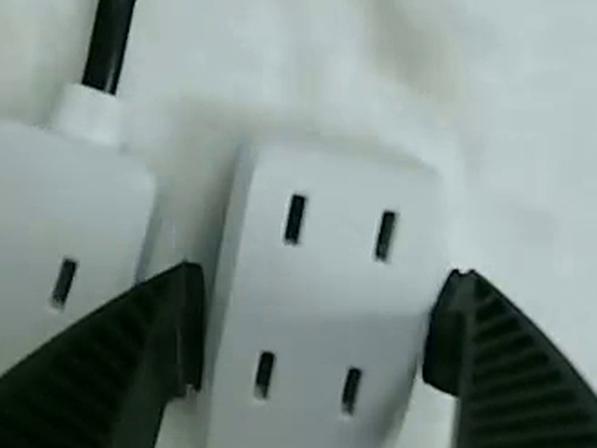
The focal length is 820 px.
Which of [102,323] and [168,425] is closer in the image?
[102,323]

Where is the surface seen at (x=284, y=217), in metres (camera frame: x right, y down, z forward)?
(-0.002, -0.001, 0.108)

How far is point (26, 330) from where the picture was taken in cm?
11.1

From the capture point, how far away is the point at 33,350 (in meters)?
0.111

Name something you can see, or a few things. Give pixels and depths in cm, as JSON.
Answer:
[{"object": "white outlet socket", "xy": [321, 317], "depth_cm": 11.1}]

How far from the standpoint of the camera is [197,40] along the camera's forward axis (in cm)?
11.8

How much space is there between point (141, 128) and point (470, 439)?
6.2 centimetres

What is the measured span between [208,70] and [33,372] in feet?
0.161

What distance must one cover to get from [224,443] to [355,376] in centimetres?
2.0

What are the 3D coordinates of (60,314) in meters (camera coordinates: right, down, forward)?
(-0.032, 0.012, 0.111)

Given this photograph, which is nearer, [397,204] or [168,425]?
[397,204]

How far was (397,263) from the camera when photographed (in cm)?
11.1

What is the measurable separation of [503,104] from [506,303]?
0.030m

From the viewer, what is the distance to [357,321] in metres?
0.112

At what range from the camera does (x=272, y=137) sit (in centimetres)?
11.2

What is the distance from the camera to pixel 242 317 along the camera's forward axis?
0.110 m

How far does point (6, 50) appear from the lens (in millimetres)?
116
